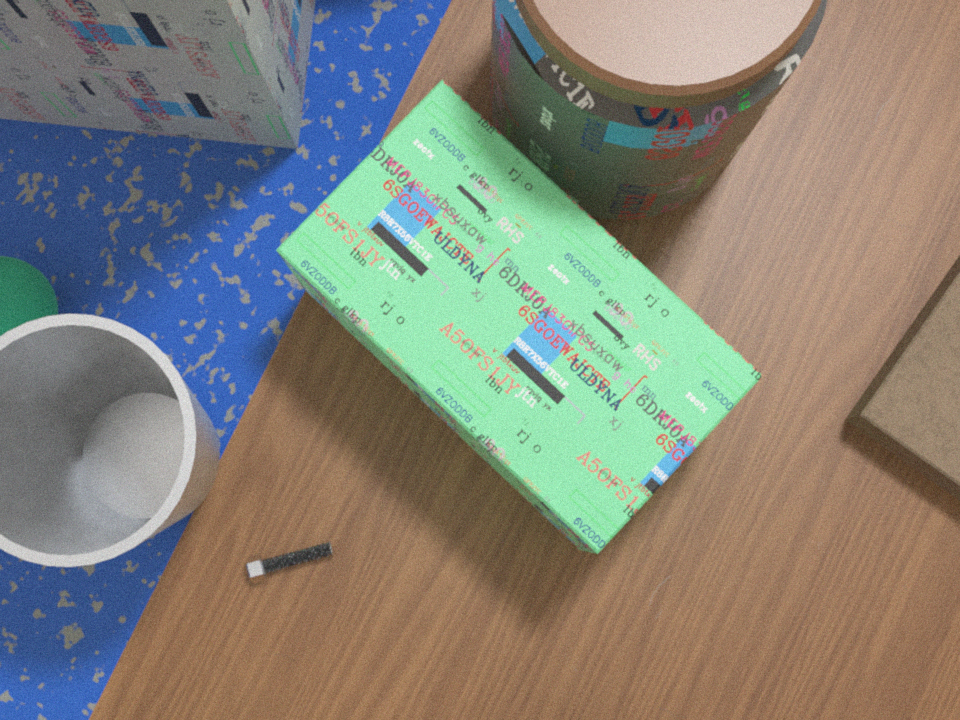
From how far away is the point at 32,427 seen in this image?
1.458 ft

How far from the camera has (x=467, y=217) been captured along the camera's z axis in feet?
1.39

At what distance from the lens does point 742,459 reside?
49.1 centimetres

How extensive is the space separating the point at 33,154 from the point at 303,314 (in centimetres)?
10.6

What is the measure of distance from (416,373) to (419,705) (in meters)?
0.12

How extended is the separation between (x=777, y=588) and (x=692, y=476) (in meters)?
0.04

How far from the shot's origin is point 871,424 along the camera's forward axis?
473mm

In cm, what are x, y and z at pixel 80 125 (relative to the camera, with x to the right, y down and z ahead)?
(-13.4, -7.8, 50.1)

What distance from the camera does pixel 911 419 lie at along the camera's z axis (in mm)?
471

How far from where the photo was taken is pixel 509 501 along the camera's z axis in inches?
19.25

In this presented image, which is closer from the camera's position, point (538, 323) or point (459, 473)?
point (538, 323)

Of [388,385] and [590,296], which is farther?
[388,385]

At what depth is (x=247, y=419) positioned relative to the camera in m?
0.49

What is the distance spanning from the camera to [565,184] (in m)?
0.46

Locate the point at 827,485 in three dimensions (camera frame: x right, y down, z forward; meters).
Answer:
(0.114, 0.041, 0.490)

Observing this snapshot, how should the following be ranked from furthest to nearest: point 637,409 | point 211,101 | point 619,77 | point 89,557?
point 211,101 > point 637,409 > point 89,557 > point 619,77

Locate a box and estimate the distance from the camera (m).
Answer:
(517, 318), 0.421 m

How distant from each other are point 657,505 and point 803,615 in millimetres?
59
